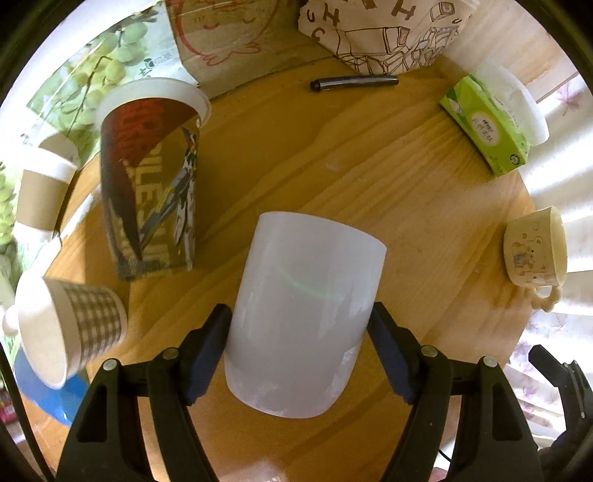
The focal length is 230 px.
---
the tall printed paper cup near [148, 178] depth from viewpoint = 0.094 m
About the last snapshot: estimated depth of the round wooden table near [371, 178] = 0.179 m
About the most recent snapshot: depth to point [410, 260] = 0.174 m
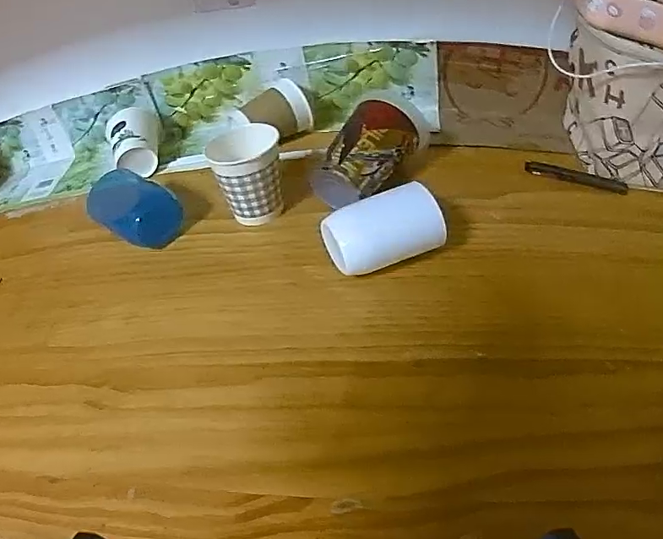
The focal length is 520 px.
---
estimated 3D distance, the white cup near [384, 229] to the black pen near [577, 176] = 0.241 m
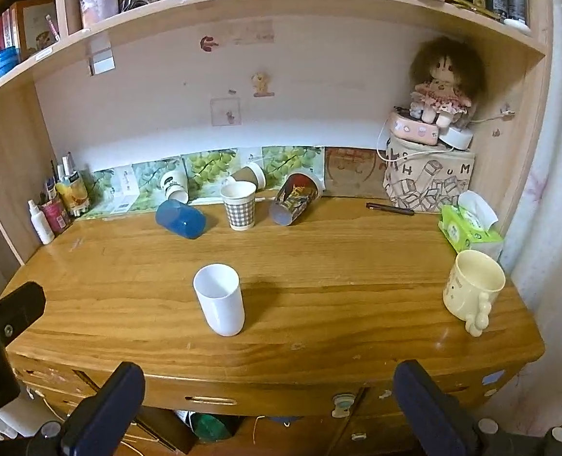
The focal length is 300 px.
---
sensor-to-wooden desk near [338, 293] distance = 0.453 m
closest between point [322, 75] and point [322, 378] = point [322, 378]
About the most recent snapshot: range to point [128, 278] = 0.500 m
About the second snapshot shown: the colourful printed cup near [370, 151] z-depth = 0.475 m
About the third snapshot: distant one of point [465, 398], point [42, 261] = point [42, 261]
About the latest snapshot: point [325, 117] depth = 0.676 m
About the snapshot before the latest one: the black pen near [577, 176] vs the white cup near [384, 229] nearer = the white cup
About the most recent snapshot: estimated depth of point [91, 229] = 0.659 m
